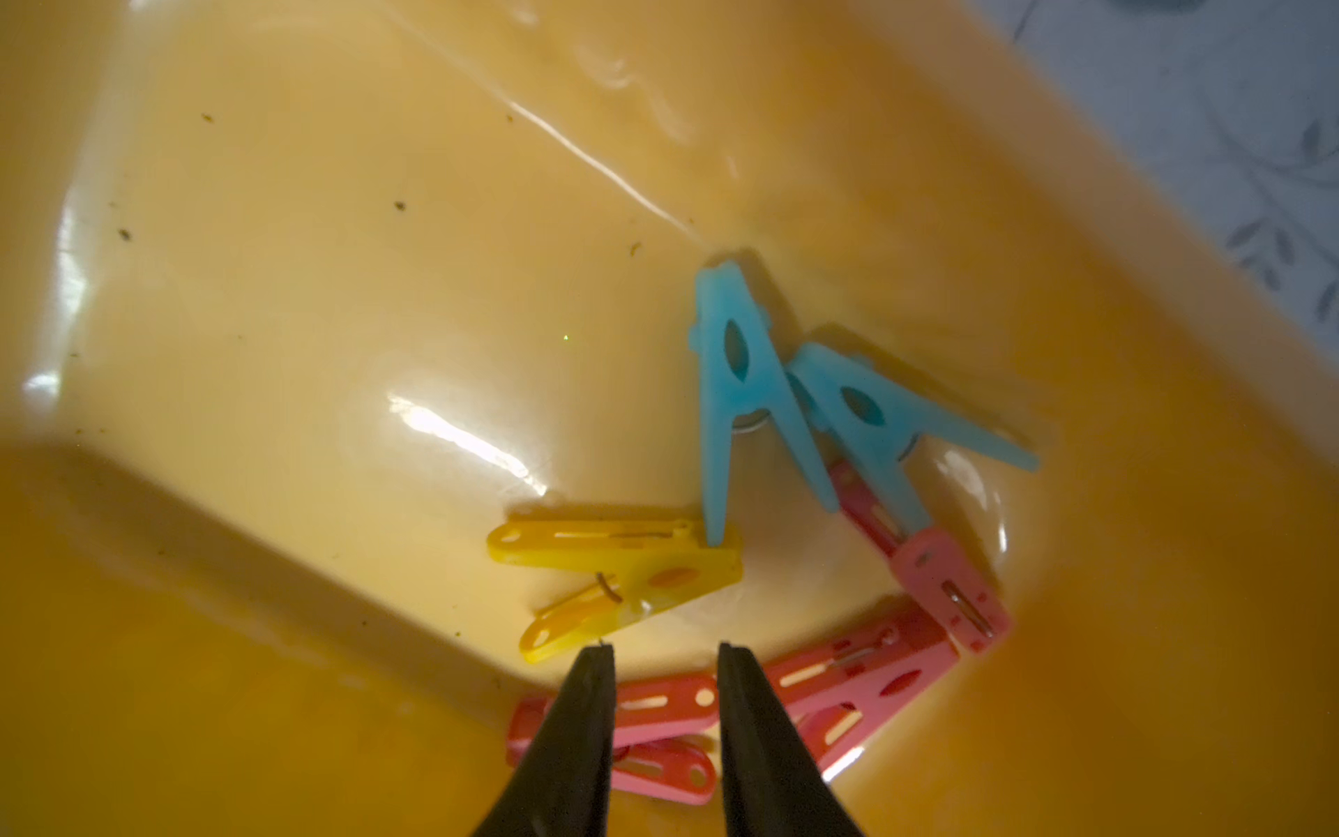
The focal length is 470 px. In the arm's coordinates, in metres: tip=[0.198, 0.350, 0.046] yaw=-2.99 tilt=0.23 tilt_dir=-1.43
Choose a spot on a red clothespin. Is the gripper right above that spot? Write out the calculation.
Red clothespin: at (668, 708)
Going straight down, the gripper lands at: (667, 626)
Offset right in the image ≈ 0.001 m
Offset up in the image ≈ -0.027 m
Image right, in the arm's axes = (cos(yaw), sin(yaw)) = (cos(-2.99), sin(-2.99)) = (-0.989, -0.151)
Image up, in the arm's axes = (-sin(yaw), cos(yaw)) = (0.151, -0.989)
Move = offset right · image right + offset up · image up = 0.001 · (-0.989, -0.151) + (-0.027) · (0.151, -0.989) = (-0.005, 0.027) m
Goal = tip + move = (0.198, 0.350) + (-0.005, 0.027) = (0.193, 0.377) m
Distance to move = √((-0.005)² + 0.027²) = 0.027 m
Lined up (within 0.02 m)? 0.027 ≥ 0.02, so no
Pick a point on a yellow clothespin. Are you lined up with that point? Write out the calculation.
Yellow clothespin: at (623, 572)
Going straight down, the gripper lands at: (667, 626)
Offset right in the image ≈ -0.010 m
Offset up in the image ≈ 0.014 m
Image right, in the arm's axes = (cos(yaw), sin(yaw)) = (cos(-2.99), sin(-2.99)) = (-0.989, -0.151)
Image up, in the arm's axes = (-sin(yaw), cos(yaw)) = (0.151, -0.989)
Move = offset right · image right + offset up · image up = -0.010 · (-0.989, -0.151) + 0.014 · (0.151, -0.989) = (0.012, -0.012) m
Goal = tip + move = (0.198, 0.350) + (0.012, -0.012) = (0.210, 0.338) m
Distance to move = √(0.012² + (-0.012)²) = 0.017 m
Lined up (within 0.02 m)? 0.017 < 0.02, so yes
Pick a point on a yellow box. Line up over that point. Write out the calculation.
Yellow box: at (290, 291)
Going straight down, the gripper lands at: (667, 626)
Offset right in the image ≈ -0.080 m
Offset up in the image ≈ 0.070 m
Image right, in the arm's axes = (cos(yaw), sin(yaw)) = (cos(-2.99), sin(-2.99)) = (-0.989, -0.151)
Image up, in the arm's axes = (-sin(yaw), cos(yaw)) = (0.151, -0.989)
Move = offset right · image right + offset up · image up = -0.080 · (-0.989, -0.151) + 0.070 · (0.151, -0.989) = (0.090, -0.057) m
Goal = tip + move = (0.198, 0.350) + (0.090, -0.057) = (0.288, 0.293) m
Distance to move = √(0.090² + (-0.057)²) = 0.107 m
Already lined up (within 0.02 m)? 0.107 ≥ 0.02, so no
